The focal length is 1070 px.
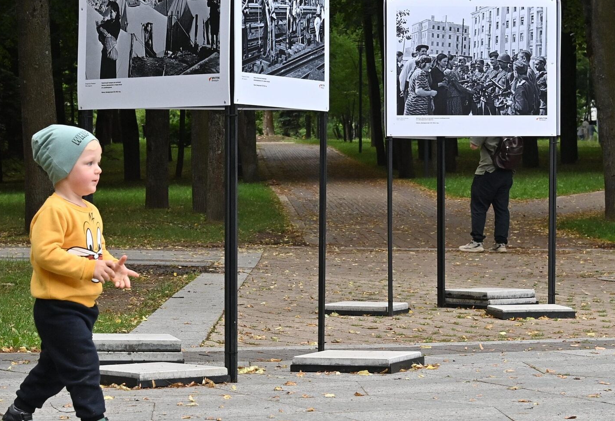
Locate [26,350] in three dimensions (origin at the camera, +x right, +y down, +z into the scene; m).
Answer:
(-2.05, 1.02, 7.84)

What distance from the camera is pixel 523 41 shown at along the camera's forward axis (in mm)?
10878

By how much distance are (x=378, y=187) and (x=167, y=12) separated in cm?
2691

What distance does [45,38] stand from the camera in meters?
17.1

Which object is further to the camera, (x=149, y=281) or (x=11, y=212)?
(x=11, y=212)

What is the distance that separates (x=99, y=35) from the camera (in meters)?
7.61

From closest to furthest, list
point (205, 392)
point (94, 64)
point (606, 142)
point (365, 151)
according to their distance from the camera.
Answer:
point (205, 392)
point (94, 64)
point (606, 142)
point (365, 151)

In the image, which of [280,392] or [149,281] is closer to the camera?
[280,392]

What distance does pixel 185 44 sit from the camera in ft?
23.2

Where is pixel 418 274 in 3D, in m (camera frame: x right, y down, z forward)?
(1.43, 0.82, 13.82)

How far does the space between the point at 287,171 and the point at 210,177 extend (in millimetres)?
22941

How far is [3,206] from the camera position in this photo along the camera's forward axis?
86.2ft

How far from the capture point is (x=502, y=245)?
16574 mm

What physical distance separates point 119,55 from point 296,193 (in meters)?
24.4

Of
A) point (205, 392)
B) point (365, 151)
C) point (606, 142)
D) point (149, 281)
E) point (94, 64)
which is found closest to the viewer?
point (205, 392)

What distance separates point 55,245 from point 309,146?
6189cm

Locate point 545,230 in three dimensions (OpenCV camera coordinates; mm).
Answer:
(4570, 380, 20528)

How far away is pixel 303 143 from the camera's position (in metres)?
73.2

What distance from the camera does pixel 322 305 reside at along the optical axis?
7.75 meters

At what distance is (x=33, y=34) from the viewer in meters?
17.0

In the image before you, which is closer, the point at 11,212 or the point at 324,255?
the point at 324,255

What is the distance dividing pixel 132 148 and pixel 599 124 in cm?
1854

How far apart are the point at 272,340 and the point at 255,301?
2281 millimetres
